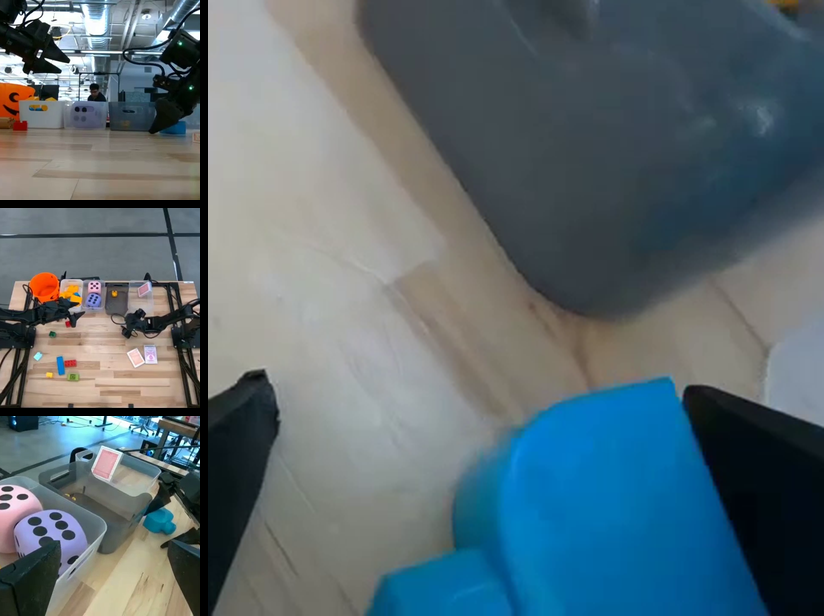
The blue block at (609, 498) lies at roughly 0.080 m from the camera.
From the camera, the spot at pixel (446, 86) is more distant than the spot at pixel (357, 557) by 0.021 m.
The distance between the lens and the spot at pixel (513, 562) is 0.073 m.
The distance of the spot at pixel (448, 480) from the blue block at (609, 498) is about 0.035 m.
From the viewpoint of this photo, the spot at pixel (448, 480) is 0.104 m away.
The estimated depth of the spot at pixel (503, 33) from the camera is 0.092 m.
